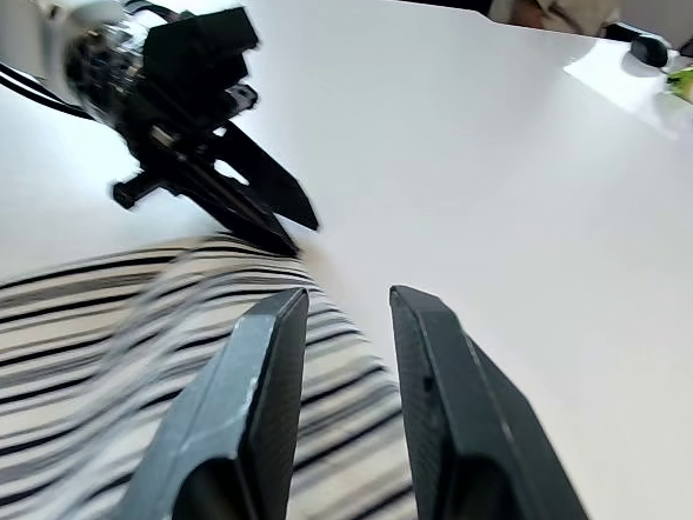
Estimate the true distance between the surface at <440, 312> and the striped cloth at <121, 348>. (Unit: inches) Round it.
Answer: 6 inches
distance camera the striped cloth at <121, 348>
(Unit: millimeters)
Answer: 167 millimeters
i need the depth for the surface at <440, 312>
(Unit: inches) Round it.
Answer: 3 inches
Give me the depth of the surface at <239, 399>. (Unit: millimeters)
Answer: 60 millimeters
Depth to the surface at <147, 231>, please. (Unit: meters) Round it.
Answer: 0.22 meters
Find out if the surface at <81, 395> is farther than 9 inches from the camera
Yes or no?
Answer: no
